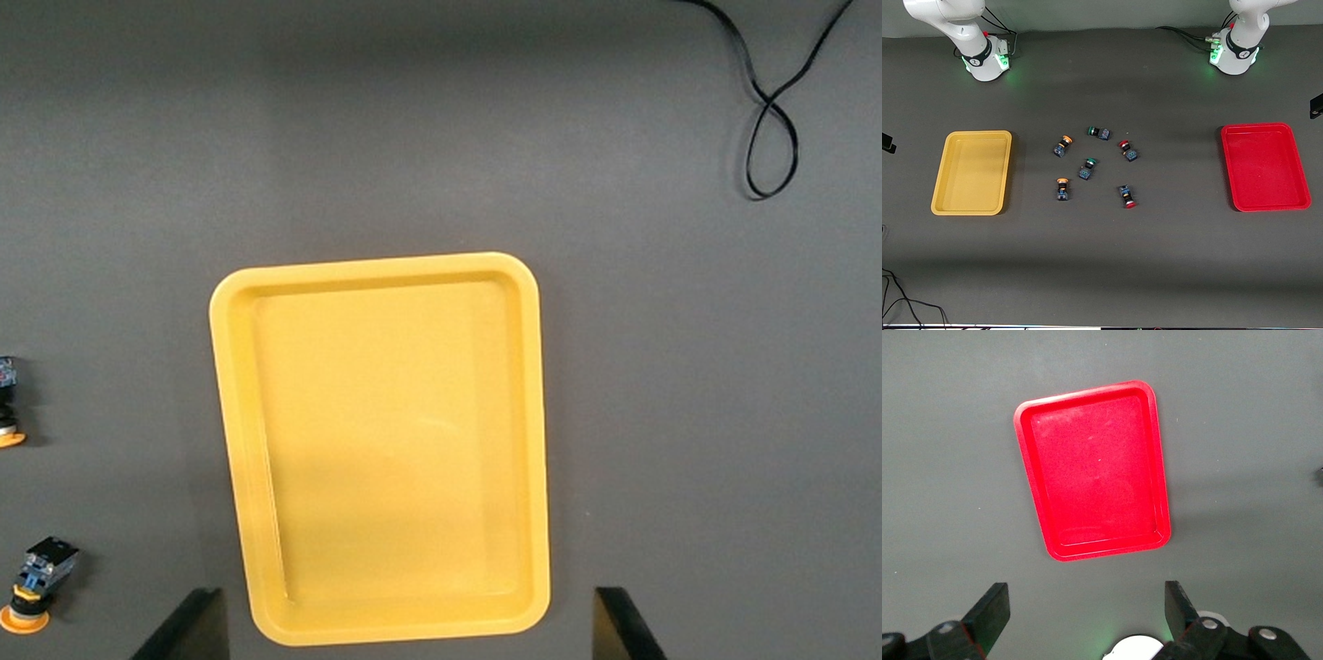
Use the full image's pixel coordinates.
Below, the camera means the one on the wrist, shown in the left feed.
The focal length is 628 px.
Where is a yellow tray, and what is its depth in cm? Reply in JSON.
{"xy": [386, 435], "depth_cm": 55.1}
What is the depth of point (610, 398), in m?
0.546
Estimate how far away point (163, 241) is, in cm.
52.3
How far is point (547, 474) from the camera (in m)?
0.559
